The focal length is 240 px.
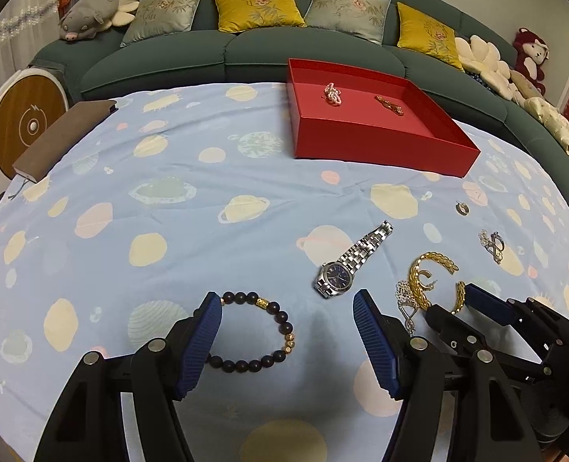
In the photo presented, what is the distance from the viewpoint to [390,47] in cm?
89.8

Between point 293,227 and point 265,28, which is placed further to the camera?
point 265,28

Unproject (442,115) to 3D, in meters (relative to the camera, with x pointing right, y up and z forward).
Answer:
(0.244, 0.181, 0.291)

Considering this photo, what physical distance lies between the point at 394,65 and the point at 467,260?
91.8 centimetres

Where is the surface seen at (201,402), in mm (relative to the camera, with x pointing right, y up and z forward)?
(-51, -103, 115)

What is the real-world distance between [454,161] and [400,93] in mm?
234

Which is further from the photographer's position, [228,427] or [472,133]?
[472,133]

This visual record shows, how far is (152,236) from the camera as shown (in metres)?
0.180

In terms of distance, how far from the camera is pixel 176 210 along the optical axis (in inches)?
7.78

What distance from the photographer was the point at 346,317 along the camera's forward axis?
155 millimetres

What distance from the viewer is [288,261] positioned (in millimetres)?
178

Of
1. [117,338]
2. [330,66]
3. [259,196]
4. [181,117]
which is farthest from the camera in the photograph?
[330,66]

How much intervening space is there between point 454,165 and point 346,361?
267 mm

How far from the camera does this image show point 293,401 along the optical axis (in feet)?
0.397

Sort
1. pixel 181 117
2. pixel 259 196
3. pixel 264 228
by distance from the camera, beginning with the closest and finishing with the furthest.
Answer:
pixel 264 228
pixel 259 196
pixel 181 117

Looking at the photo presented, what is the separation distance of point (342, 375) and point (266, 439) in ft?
0.207

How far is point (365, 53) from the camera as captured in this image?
733 millimetres

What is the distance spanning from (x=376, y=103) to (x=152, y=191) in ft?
1.240

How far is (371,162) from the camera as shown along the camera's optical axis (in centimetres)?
25.3

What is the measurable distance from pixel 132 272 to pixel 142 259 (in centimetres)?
1.3

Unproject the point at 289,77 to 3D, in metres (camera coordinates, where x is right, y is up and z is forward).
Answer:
(0.007, 0.222, 0.306)

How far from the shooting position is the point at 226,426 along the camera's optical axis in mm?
107

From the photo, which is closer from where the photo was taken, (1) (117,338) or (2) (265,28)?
(1) (117,338)
